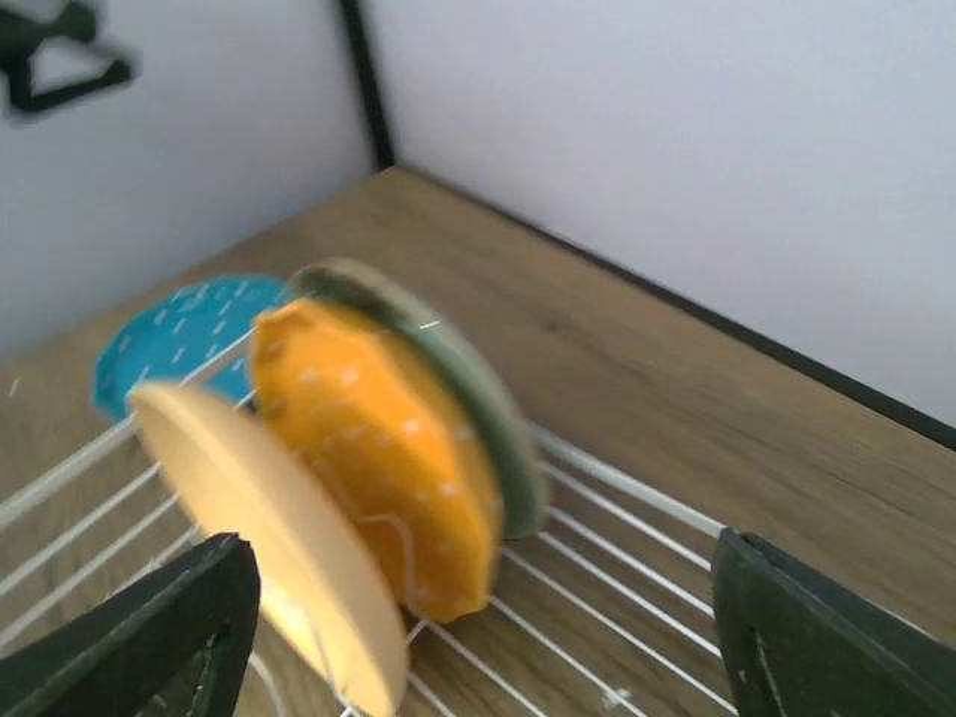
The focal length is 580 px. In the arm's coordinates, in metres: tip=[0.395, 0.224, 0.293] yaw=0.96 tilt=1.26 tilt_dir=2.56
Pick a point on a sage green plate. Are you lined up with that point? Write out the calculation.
Sage green plate: pixel (501, 426)
Going straight down, the gripper lands: below the picture
Gap right in the picture ~ -0.002 m
Gap up in the picture ~ 0.128 m
Picture right, in the arm's axes = (cos(yaw), sin(yaw)) = (cos(0.96), sin(0.96)) = (0.574, 0.819)
Picture up, in the arm's axes = (-sin(yaw), cos(yaw)) = (-0.819, 0.574)
Move = gap right * picture right + gap up * picture up = -0.002 * (0.574, 0.819) + 0.128 * (-0.819, 0.574) = (-0.106, 0.072) m
New position = tip + move = (0.395, 0.224) + (-0.106, 0.072) = (0.289, 0.296) m
Distance to move = sqrt((-0.106)**2 + 0.072**2) = 0.128 m
Lined up (within 0.02 m)? 0.128 >= 0.02, so no
